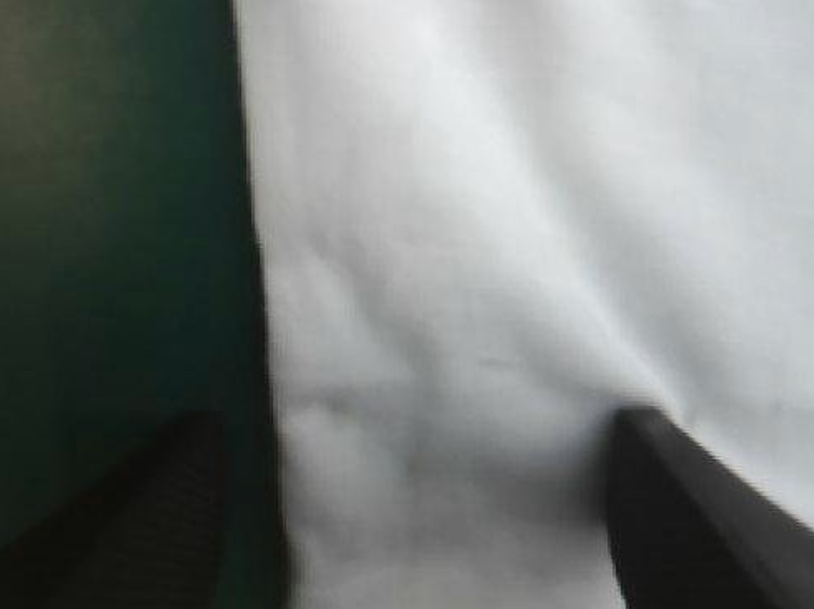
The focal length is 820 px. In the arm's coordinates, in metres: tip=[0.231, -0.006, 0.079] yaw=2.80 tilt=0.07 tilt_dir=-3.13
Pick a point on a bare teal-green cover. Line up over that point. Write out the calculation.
Bare teal-green cover: at (55, 142)
Where the gripper would land: (426, 466)
Error right in the picture ≈ -0.046 m
Error up in the picture ≈ 0.048 m
Picture right, in the arm's axes = (cos(yaw), sin(yaw)) = (cos(2.80), sin(2.80)) = (-0.942, 0.335)
Picture up, in the arm's axes = (-sin(yaw), cos(yaw)) = (-0.335, -0.942)
Move = error right × picture right + error up × picture up = -0.046 × (-0.942, 0.335) + 0.048 × (-0.335, -0.942) = (0.027, -0.061) m
New position = tip + move = (0.231, -0.006) + (0.027, -0.061) = (0.258, -0.067) m
Distance to move = √(0.027² + (-0.061)²) = 0.067 m
Lined up before moving (within 0.02 m)? 0.067 ≥ 0.02, so no
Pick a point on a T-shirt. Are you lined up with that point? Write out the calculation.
T-shirt: at (588, 142)
Where the gripper would land: (426, 466)
Error right in the picture ≈ 0.022 m
Error up in the picture ≈ 0.046 m
Picture right, in the arm's axes = (cos(yaw), sin(yaw)) = (cos(2.80), sin(2.80)) = (-0.942, 0.335)
Picture up, in the arm's axes = (-sin(yaw), cos(yaw)) = (-0.335, -0.942)
Move = error right × picture right + error up × picture up = 0.022 × (-0.942, 0.335) + 0.046 × (-0.335, -0.942) = (-0.036, -0.036) m
New position = tip + move = (0.231, -0.006) + (-0.036, -0.036) = (0.195, -0.042) m
Distance to move = √((-0.036)² + (-0.036)²) = 0.051 m
Lined up (within 0.02 m)? 0.051 ≥ 0.02, so no
